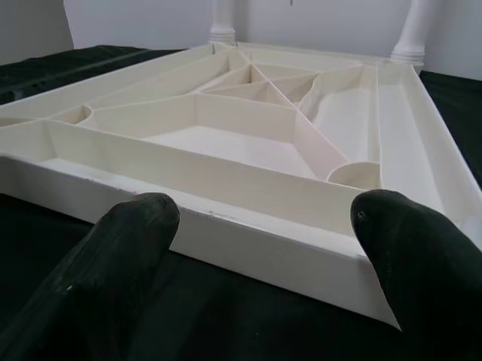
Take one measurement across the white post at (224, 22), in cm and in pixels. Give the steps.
True size ≈ 3.7 cm
Edge pixels: (212, 22), (233, 22)
Apparent size = 233 - 212 = 21 px
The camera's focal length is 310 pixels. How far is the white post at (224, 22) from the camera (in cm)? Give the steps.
Distance from the camera = focal length · true size / apparent size = 310 · 3.7 / 21 = 54.6 cm
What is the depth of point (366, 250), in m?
0.092
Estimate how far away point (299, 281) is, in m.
0.133
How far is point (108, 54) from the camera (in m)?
0.698
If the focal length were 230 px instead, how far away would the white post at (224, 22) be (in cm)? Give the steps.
Distance from the camera = focal length · true size / apparent size = 230 · 3.7 / 21 = 40.5 cm
